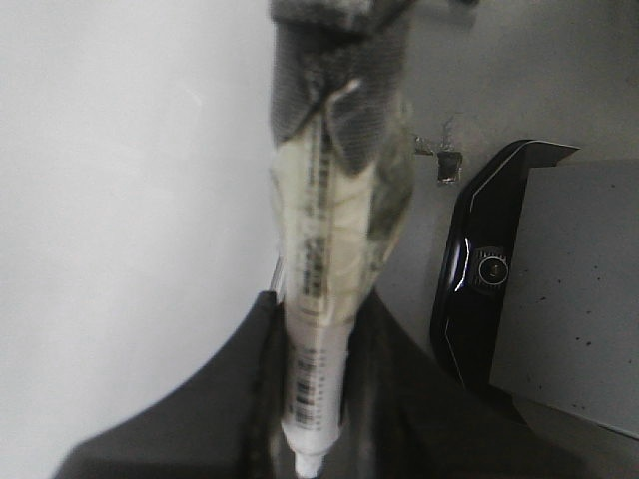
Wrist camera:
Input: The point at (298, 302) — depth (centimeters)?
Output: About 9.6 cm
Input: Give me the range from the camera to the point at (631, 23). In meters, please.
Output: About 0.965 m
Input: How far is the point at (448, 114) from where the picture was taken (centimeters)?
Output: About 99.9 cm
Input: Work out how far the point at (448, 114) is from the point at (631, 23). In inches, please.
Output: About 15.2 in
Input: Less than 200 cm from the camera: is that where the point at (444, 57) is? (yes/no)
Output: Yes
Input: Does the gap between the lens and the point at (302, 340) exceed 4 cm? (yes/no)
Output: Yes
